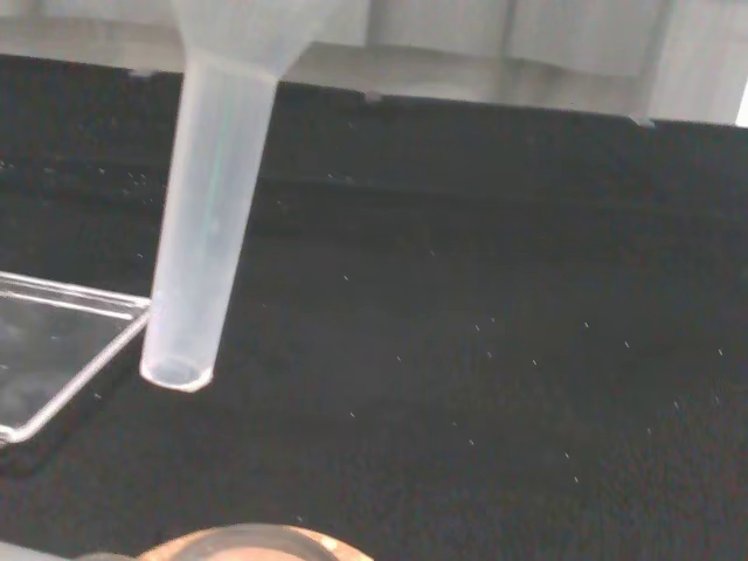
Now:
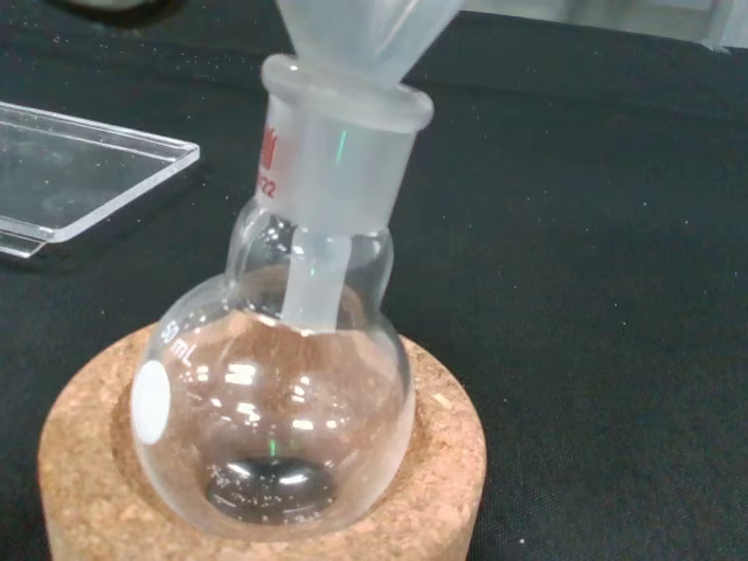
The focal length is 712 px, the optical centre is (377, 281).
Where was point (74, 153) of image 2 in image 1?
[28, 323]
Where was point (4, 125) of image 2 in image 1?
out of view
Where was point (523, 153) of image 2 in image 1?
[469, 270]
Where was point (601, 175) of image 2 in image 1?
[544, 291]
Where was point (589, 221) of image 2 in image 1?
[537, 349]
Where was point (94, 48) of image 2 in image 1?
[39, 176]
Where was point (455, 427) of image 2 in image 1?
out of view
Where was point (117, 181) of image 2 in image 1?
[74, 355]
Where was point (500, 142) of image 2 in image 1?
[447, 258]
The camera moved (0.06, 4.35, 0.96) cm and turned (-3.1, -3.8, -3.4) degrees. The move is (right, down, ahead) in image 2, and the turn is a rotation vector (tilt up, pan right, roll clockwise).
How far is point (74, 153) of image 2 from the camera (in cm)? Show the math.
In image 1: (28, 323)
Lens distortion: small
Without the rotation = (28, 323) rotated by (3.1, 3.8, 3.4) degrees = (84, 265)
Disparity in y = 265 − 153 = 112 px
Pixels from centre = 265 − 281 = -16 px
Depth = (focal length × move down − pixels from centre × move ahead) ÷ disparity = (712 × 4.35 − (-16) × 0.96) ÷ 112 = (3097.2 − (-15.36)) ÷ 112 = 3112.56 ÷ 112 = 27.8 cm
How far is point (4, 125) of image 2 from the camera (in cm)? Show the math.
In image 1: out of view, so can't triangulate
Depth ≈ 29.9 cm
